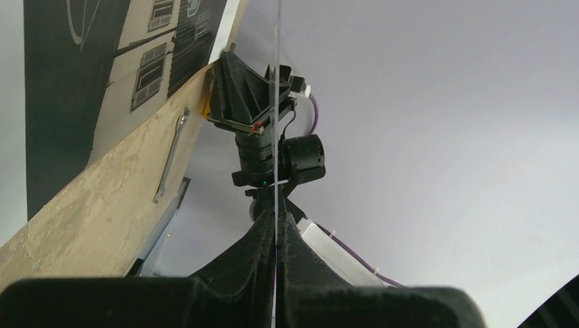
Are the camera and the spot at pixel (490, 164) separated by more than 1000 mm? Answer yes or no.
No
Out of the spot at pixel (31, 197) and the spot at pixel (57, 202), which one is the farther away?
spot at pixel (57, 202)
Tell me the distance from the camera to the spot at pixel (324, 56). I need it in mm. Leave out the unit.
521
